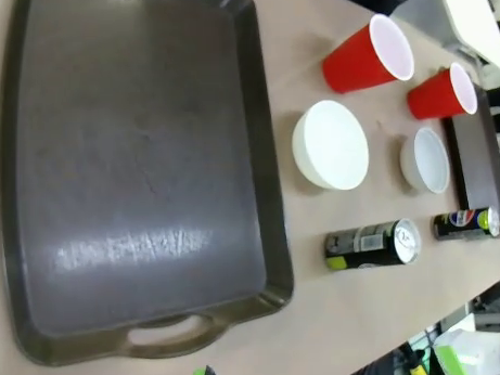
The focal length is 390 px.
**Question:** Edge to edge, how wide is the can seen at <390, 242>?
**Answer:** 4.8 centimetres

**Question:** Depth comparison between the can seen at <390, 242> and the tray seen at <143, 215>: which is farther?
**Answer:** the can

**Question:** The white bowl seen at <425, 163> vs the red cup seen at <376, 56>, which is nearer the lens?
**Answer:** the red cup

